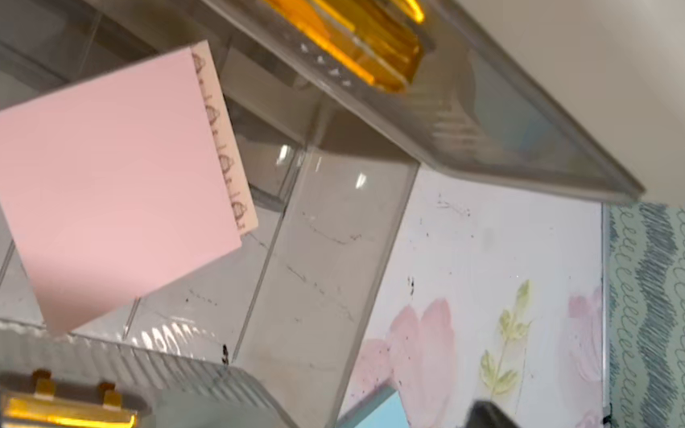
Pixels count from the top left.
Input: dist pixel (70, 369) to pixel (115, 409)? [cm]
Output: 2.1 cm
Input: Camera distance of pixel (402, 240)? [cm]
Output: 42.9 cm
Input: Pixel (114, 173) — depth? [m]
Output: 0.176 m
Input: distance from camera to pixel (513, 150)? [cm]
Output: 15.6 cm
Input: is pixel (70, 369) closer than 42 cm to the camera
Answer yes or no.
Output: Yes
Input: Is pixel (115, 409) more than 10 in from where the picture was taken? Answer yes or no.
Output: No
